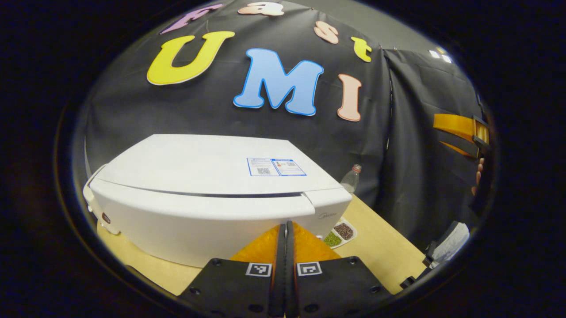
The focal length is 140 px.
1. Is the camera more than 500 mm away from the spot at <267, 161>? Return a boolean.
false
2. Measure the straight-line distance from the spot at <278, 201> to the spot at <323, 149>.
56.3 cm
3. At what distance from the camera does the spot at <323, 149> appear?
66.4 cm
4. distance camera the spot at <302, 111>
56.6 cm
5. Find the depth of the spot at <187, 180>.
14.1 cm
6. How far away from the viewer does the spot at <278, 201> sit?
15.1 cm
